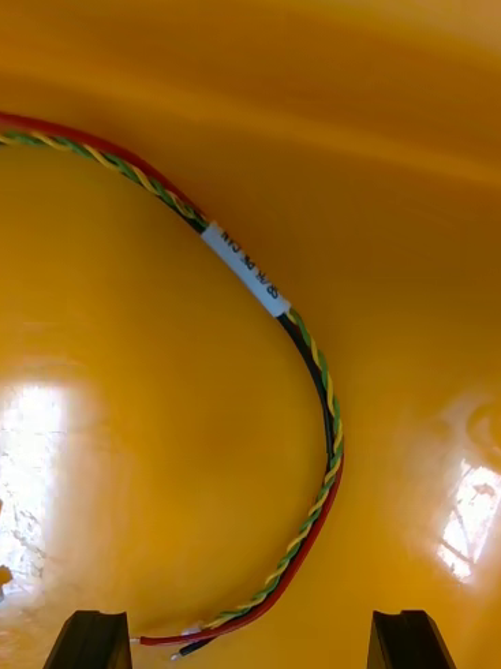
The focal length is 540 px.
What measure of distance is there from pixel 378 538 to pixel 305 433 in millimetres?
38

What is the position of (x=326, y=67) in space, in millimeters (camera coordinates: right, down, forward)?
(14, -50, 104)

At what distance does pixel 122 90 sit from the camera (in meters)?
0.104

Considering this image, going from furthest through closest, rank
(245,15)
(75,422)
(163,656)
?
1. (163,656)
2. (75,422)
3. (245,15)

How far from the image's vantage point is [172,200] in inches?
4.29

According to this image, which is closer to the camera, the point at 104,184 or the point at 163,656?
the point at 104,184

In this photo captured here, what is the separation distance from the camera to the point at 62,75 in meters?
0.103

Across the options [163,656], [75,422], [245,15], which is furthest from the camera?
[163,656]

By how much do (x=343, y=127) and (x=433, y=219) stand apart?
0.028 meters

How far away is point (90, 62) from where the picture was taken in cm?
10.2

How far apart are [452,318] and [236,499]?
6.7 cm

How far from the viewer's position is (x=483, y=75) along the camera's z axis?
4.25 inches

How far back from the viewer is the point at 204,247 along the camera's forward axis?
0.378 ft

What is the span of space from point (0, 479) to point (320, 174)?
10.1 cm

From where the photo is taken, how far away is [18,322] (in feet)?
0.380

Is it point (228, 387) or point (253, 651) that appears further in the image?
point (253, 651)

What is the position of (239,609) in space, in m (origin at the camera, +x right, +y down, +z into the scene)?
(-0.003, 0.073, 0.139)

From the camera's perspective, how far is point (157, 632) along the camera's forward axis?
142 millimetres

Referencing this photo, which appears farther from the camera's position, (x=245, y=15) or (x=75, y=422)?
(x=75, y=422)

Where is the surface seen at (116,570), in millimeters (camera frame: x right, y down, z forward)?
(-34, 61, 135)

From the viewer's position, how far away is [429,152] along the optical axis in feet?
0.367
